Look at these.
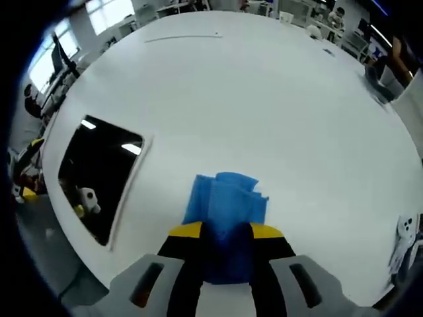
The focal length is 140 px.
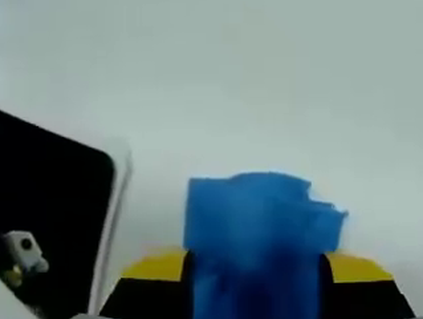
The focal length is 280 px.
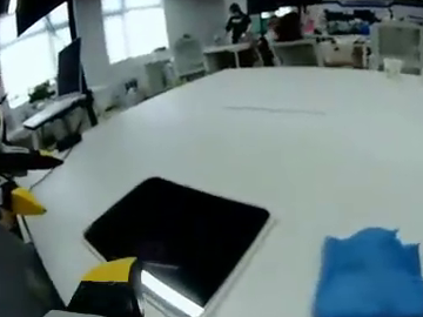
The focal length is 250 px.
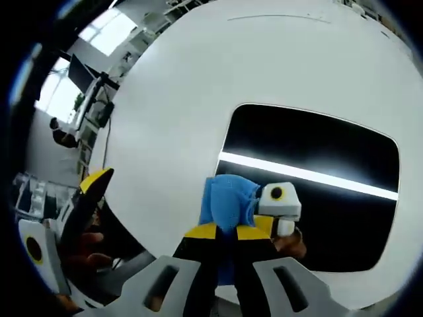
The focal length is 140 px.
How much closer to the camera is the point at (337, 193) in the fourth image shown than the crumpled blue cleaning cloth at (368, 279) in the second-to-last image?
57 millimeters.
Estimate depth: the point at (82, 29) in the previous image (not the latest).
4093 millimeters.
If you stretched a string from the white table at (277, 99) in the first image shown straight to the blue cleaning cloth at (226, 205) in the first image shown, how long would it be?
168 millimeters.
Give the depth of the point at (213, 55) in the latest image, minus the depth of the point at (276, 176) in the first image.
67 millimeters.
